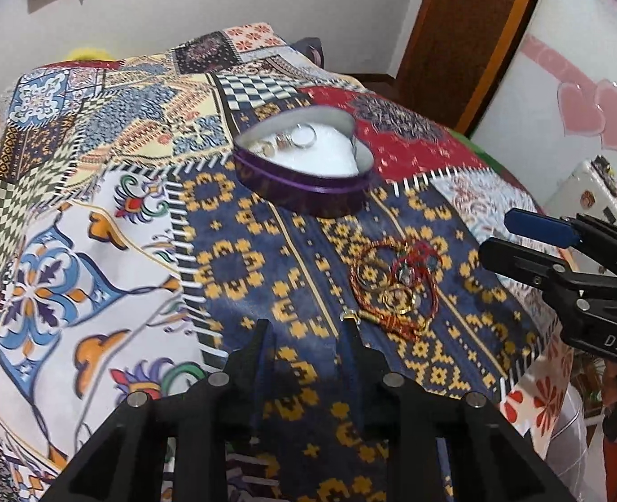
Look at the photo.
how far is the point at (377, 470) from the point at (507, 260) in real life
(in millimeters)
Around 112 millimeters
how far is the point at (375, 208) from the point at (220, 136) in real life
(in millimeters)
Around 153 millimeters
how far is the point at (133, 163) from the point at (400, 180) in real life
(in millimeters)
Around 214 millimeters
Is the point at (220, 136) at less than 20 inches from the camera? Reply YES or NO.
YES
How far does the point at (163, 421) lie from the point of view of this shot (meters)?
Around 0.059 meters
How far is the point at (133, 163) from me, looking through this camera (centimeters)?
Around 17.9 centimeters
